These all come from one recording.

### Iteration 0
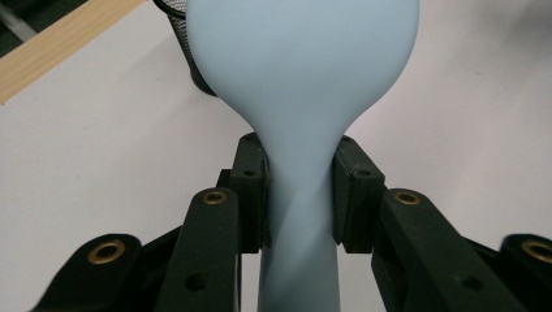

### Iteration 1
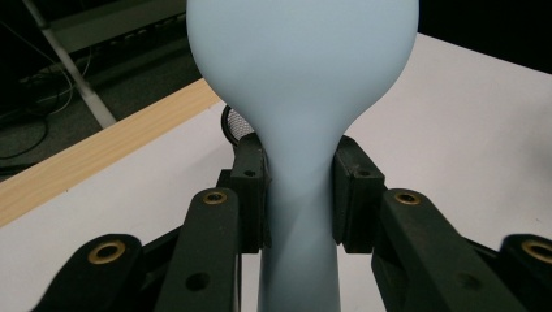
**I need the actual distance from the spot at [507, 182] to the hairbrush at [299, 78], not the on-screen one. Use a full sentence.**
The 3D distance between the spot at [507, 182] and the hairbrush at [299, 78] comes to 33.2 centimeters.

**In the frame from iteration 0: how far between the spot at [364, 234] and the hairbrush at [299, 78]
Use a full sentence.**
Measured in 3D, the distance from the spot at [364, 234] to the hairbrush at [299, 78] is 5.1 centimeters.

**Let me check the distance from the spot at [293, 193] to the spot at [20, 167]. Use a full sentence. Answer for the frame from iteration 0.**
The actual distance between the spot at [293, 193] and the spot at [20, 167] is close to 29.5 centimeters.

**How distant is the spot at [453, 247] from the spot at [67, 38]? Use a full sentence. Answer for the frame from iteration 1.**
Between the spot at [67, 38] and the spot at [453, 247], the distance is 170.1 centimeters.

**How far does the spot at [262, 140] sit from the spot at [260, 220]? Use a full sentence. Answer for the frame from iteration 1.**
Between the spot at [260, 220] and the spot at [262, 140], the distance is 2.8 centimeters.

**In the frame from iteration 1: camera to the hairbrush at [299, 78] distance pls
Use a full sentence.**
The hairbrush at [299, 78] lies at roughly 8.6 centimeters from the camera.

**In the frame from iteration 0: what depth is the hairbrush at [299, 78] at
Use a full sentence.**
Looking through the camera, the hairbrush at [299, 78] is about 8.5 centimeters away.

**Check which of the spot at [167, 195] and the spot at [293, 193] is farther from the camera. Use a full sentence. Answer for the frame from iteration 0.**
Of the spot at [167, 195] and the spot at [293, 193], the more distant from the viewpoint is the spot at [167, 195].

